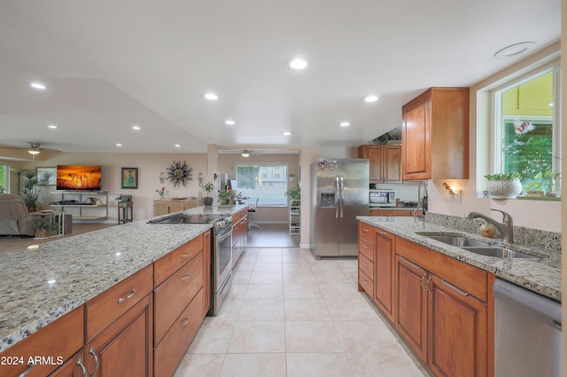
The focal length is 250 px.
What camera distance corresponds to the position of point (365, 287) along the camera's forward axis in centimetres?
276

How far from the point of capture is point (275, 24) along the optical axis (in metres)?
1.33

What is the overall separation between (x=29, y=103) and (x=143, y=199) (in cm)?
520

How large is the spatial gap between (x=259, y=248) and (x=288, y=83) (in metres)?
3.60

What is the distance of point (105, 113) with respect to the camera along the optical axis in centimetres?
373

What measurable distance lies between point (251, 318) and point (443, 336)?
1.56 metres

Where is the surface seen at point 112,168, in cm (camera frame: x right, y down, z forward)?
(-559, -64, 801)

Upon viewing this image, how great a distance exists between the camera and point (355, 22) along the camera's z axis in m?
1.31

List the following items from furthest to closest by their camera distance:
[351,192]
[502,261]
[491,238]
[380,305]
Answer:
1. [351,192]
2. [380,305]
3. [491,238]
4. [502,261]

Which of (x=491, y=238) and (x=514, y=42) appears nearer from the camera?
(x=514, y=42)

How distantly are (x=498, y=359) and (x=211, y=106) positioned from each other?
2845mm

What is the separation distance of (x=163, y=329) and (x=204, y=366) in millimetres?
541

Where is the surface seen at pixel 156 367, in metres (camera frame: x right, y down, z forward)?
(-0.67, 0.96, 1.30)

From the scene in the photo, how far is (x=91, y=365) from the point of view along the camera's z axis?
0.84 m

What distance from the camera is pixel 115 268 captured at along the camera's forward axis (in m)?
1.05

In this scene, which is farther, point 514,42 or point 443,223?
point 443,223

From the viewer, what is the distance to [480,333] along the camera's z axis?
3.83 feet

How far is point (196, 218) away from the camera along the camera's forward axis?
2805 mm

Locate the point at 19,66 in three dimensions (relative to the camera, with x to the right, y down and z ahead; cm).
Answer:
(-213, -99, 198)

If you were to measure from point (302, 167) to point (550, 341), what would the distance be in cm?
434

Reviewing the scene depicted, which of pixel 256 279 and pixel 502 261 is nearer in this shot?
pixel 502 261

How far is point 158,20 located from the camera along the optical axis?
1298 mm

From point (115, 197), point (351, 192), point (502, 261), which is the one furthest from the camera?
point (115, 197)
